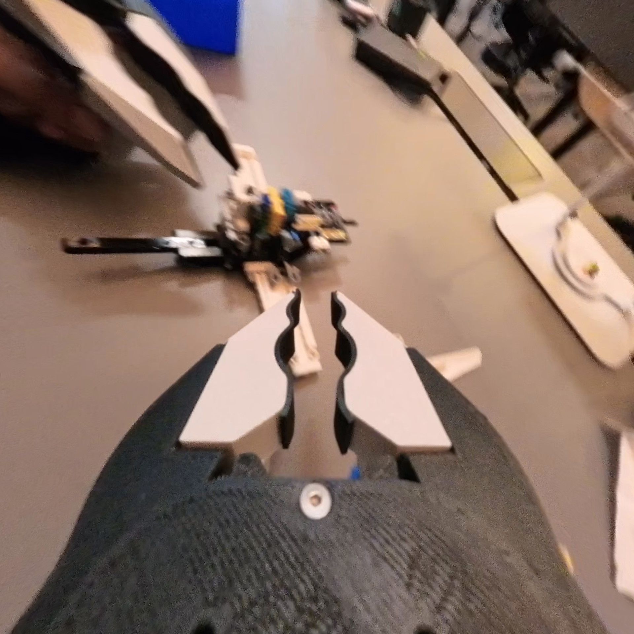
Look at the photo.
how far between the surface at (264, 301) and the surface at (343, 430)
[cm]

14.8 centimetres

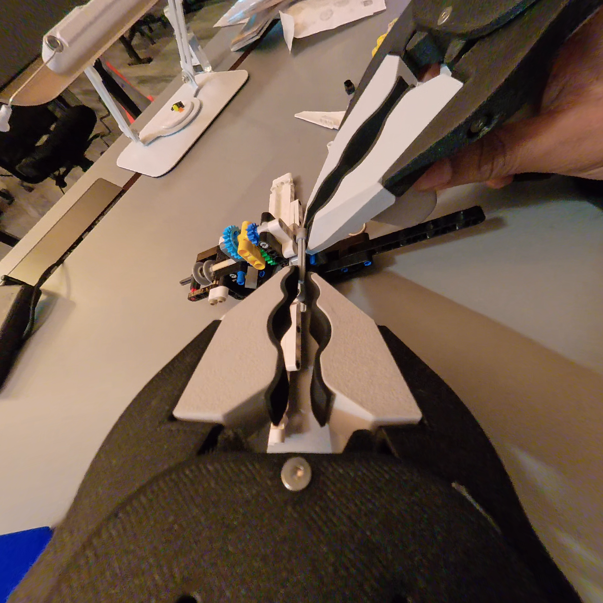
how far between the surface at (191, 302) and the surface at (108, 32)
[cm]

28.2 centimetres

